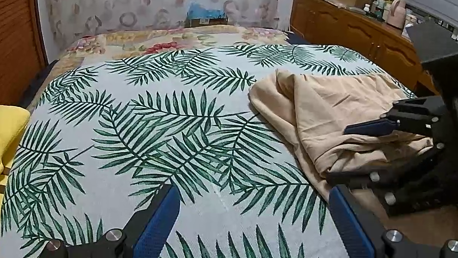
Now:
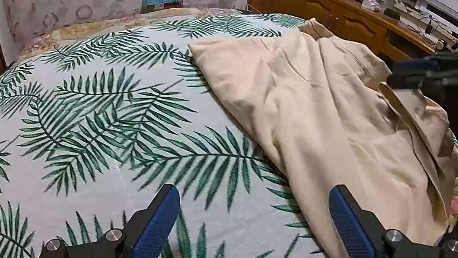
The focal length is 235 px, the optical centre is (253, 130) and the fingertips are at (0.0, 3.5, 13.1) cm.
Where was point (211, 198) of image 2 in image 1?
[306, 222]
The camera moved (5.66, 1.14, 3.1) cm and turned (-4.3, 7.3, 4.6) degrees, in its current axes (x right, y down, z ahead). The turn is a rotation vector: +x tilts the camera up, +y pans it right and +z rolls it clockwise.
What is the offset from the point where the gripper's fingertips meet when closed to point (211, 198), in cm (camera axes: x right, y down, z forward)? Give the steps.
Same point in image 1: (306, 222)
Lens distortion: too large to triangulate
Estimated depth: about 16.3 cm
Right of the camera: about -3.1 cm
Down from the camera: about 4.9 cm
Offset = (right, down, depth) - fingertips = (-3.1, 4.9, 16.3) - (0.0, 3.5, 13.1) = (-3.1, 1.4, 3.2) cm
If I closed now, would that point be between the fingertips? no
